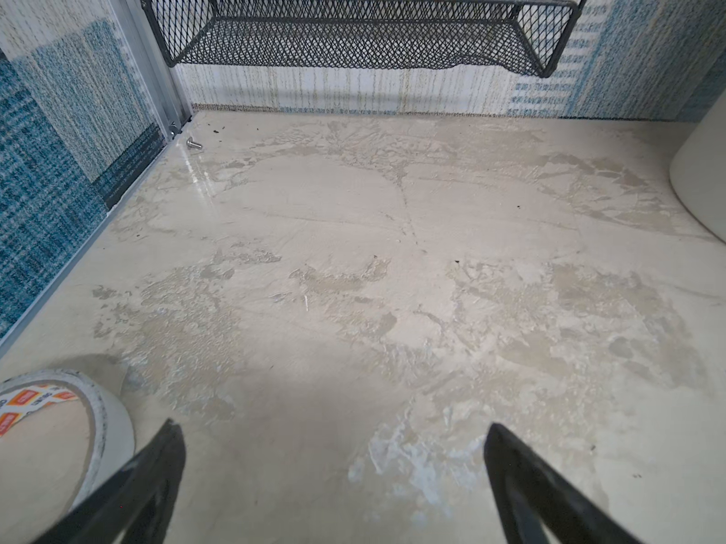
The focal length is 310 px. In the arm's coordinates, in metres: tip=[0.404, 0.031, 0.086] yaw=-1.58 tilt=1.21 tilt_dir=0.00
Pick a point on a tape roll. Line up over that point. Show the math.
Tape roll: pixel (23, 424)
Spot straight below the gripper: (334, 482)
Error right in the picture: about -0.165 m
Error up in the picture: about 0.025 m
Picture right, in the arm's axes = (cos(yaw), sin(yaw)) = (cos(-1.58), sin(-1.58)) = (-0.009, -1.000)
Picture up, in the arm's axes = (-sin(yaw), cos(yaw)) = (1.000, -0.009)
Move = error right * picture right + error up * picture up = -0.165 * (-0.009, -1.000) + 0.025 * (1.000, -0.009) = (0.026, 0.165) m
Goal = tip + move = (0.404, 0.031) + (0.026, 0.165) = (0.430, 0.196) m
Distance to move = sqrt(0.026^2 + 0.165^2) = 0.167 m
Lined up already (within 0.02 m)? 0.167 >= 0.02, so no
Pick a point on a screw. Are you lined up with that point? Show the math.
Screw: pixel (194, 144)
Spot straight below the gripper: (334, 482)
Error right in the picture: about -0.151 m
Error up in the picture: about 0.294 m
Picture right, in the arm's axes = (cos(yaw), sin(yaw)) = (cos(-1.58), sin(-1.58)) = (-0.009, -1.000)
Picture up, in the arm's axes = (-sin(yaw), cos(yaw)) = (1.000, -0.009)
Move = error right * picture right + error up * picture up = -0.151 * (-0.009, -1.000) + 0.294 * (1.000, -0.009) = (0.295, 0.148) m
Goal = tip + move = (0.404, 0.031) + (0.295, 0.148) = (0.699, 0.179) m
Distance to move = sqrt(0.295^2 + 0.148^2) = 0.330 m
Lined up (within 0.02 m)? 0.330 >= 0.02, so no
